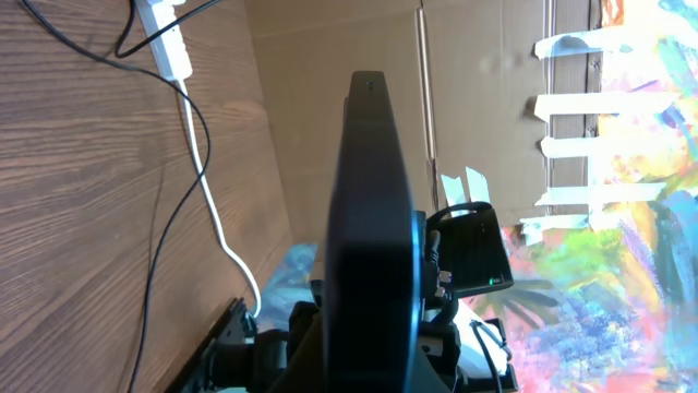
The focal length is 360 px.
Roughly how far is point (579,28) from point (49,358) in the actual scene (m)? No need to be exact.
1.15 m
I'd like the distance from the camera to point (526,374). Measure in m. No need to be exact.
1.13 m
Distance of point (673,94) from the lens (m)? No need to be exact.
0.87 m
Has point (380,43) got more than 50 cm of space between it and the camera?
yes
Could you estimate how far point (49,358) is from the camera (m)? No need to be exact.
0.34 m
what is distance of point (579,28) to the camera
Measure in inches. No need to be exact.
34 in
